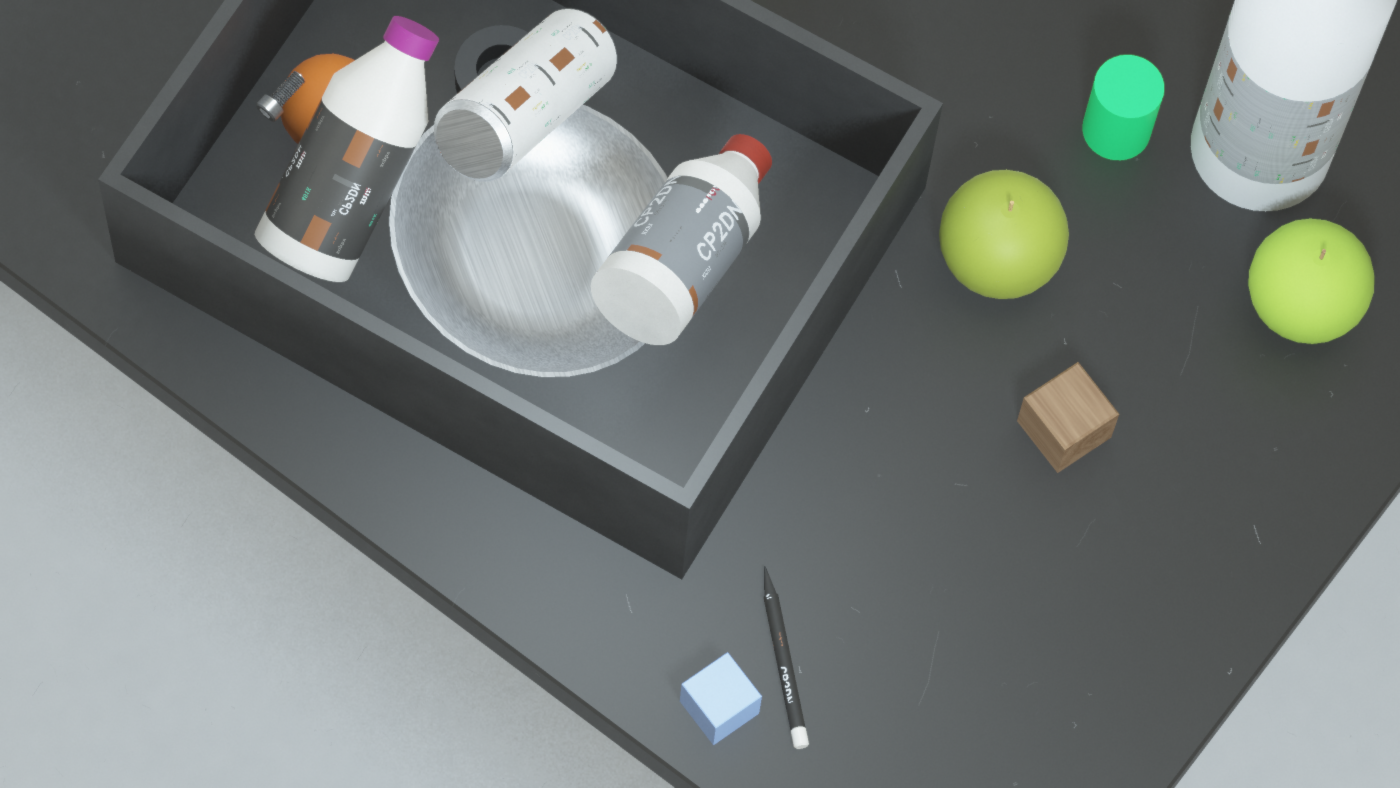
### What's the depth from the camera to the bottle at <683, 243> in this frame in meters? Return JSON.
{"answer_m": 2.54}

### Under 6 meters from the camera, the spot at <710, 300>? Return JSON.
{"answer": true}

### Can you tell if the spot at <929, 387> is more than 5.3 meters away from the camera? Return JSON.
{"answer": false}

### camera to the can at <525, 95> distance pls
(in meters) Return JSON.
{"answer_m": 2.55}

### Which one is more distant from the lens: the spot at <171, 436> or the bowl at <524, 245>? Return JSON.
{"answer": "spot at <171, 436>"}

